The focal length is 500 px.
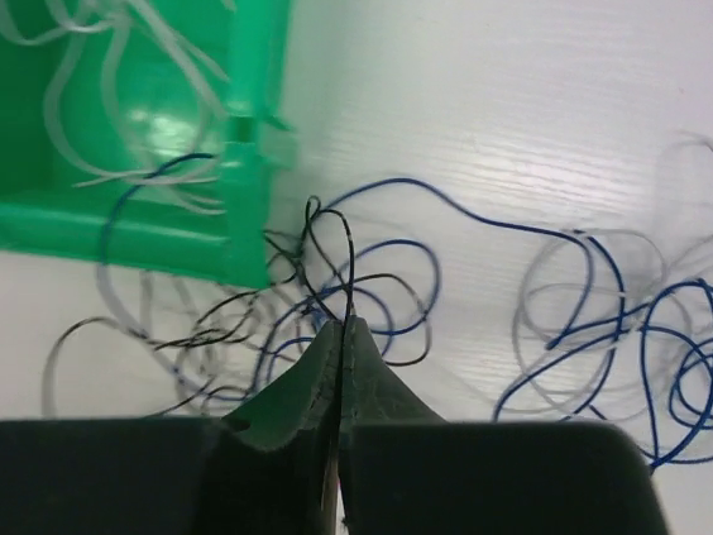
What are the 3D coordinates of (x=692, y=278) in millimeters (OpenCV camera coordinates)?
(149, 5, 218)

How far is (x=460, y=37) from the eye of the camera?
0.687ft

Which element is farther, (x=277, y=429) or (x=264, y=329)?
(x=264, y=329)

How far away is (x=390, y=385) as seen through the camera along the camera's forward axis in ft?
0.30

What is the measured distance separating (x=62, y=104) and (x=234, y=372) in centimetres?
13.8

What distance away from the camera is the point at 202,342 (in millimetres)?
232

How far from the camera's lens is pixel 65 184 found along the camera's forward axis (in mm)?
219

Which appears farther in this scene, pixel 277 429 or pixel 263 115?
pixel 263 115

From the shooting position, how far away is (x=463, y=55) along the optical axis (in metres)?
0.21

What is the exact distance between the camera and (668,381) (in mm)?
224

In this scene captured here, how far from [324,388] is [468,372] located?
0.15 metres

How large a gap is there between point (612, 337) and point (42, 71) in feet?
0.88

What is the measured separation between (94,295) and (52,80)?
94 mm

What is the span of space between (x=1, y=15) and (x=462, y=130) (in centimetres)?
17.9

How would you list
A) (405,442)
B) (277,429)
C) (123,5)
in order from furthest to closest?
1. (123,5)
2. (277,429)
3. (405,442)

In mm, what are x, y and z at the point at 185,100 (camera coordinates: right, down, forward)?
(-72, -71, 211)

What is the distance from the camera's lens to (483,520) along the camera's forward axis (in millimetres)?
30

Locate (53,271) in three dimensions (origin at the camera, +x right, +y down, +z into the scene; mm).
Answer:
(-139, 2, 230)

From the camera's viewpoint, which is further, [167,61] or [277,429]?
[167,61]

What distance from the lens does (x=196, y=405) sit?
23.6 cm

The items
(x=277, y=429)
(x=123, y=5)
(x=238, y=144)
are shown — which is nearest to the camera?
(x=277, y=429)

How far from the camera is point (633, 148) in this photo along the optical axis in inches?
8.35

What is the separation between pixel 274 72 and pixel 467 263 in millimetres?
118
